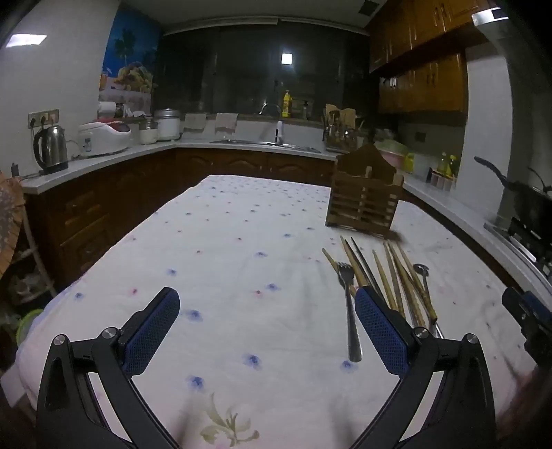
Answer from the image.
Looking at this photo, would you say the surface at (437, 265) is nearer to the camera than the surface at (267, 79)? Return a boolean.
true
The surface at (178, 244) is how far from the surface at (267, 79)? Roughly is fine. Spell it out.
two hundred five centimetres
How much extra depth does the surface at (380, 125) have over the surface at (325, 378)? Roughly is fine. Spell it out.
one hundred sixty centimetres
how far away is the surface at (178, 244) from the camera in this shot
Roughly is fine. Spell it out.
thirty-one centimetres
Check which of the surface at (164, 227) and the surface at (333, 364) is farther from the camera.
the surface at (164, 227)
Q: distance between the surface at (437, 265) and the surface at (325, 378)? Roughly is fine. Spell it out.
thirty-three centimetres
Compute the norm of the vector from the surface at (380, 125) to the surface at (164, 227). Roughly is fine. Spell it out.
two hundred eighteen centimetres
